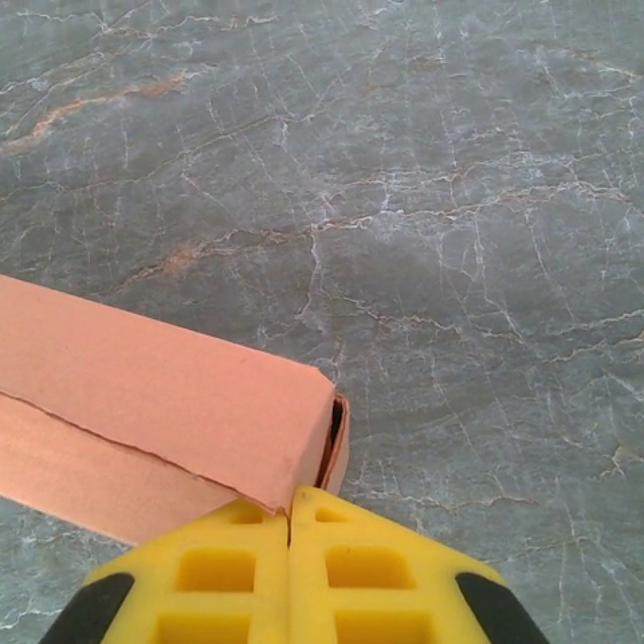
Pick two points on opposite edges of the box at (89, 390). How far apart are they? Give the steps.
Real size ≈ 4.3 cm
Edges: (53, 514), (114, 309)
Size in pixels = √((114 − 53)² + (514 − 309)²) = 214 px
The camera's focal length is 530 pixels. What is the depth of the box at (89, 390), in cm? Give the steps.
Depth = focal length × real size / size in pixels = 530 × 4.3 / 214 = 10.6 cm
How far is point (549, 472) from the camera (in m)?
0.193
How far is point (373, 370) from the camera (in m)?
0.212
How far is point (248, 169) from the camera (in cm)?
24.8
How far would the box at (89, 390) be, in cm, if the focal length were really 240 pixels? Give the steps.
Depth = focal length × real size / size in pixels = 240 × 4.3 / 214 = 4.8 cm
